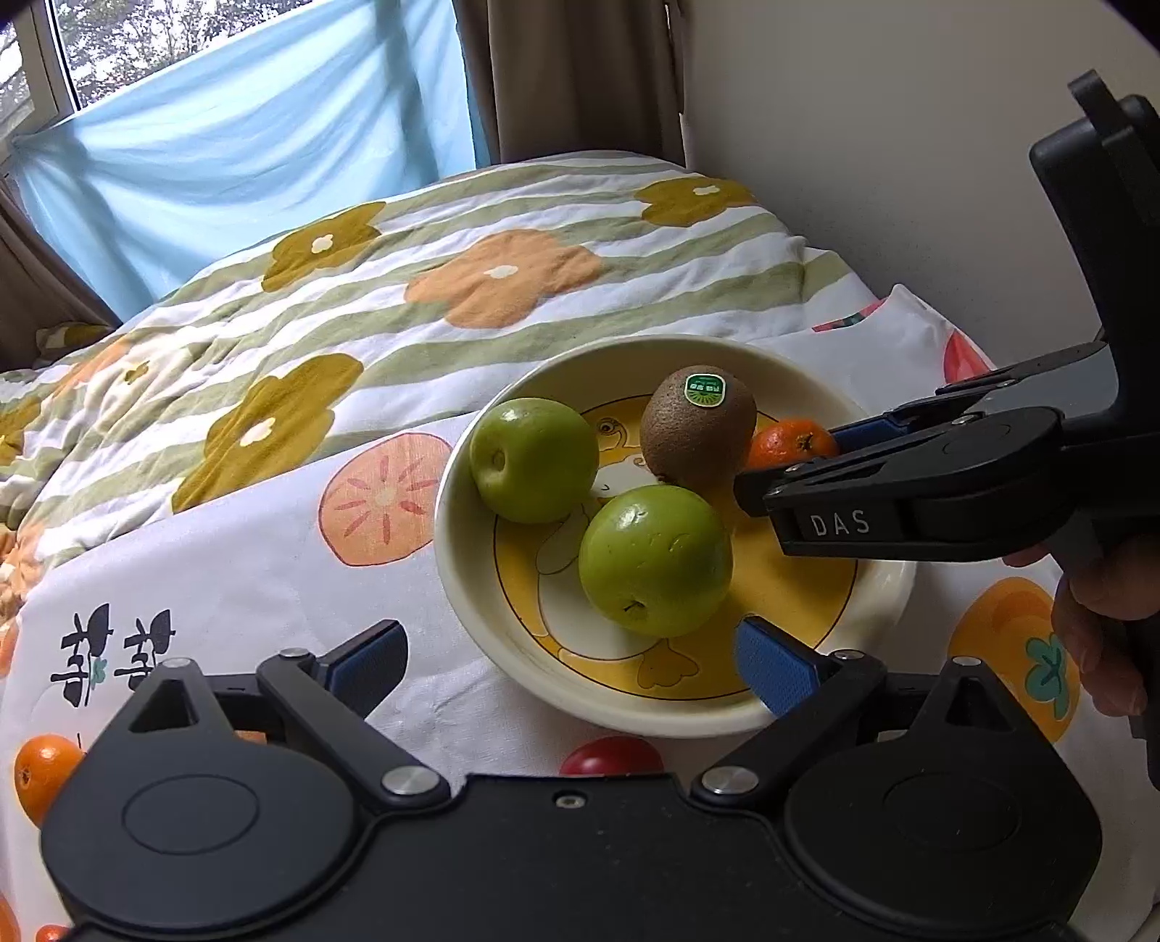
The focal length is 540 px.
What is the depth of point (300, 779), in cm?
5.7
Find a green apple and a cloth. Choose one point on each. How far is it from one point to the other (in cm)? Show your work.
Green apple: pixel (654, 551), depth ≈ 17.5 cm
Cloth: pixel (332, 106), depth ≈ 100.4 cm
Offset across the image ≈ 121.5 cm
Depth offset = 100.4 - 17.5 = 82.9 cm
Distance = √(offset across the image² + depth offset²) = √(121.5² + 82.9²) = 147.1 cm
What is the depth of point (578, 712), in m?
0.161
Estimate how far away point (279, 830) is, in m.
0.047
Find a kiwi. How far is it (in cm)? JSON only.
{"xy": [694, 433], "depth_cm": 22.2}
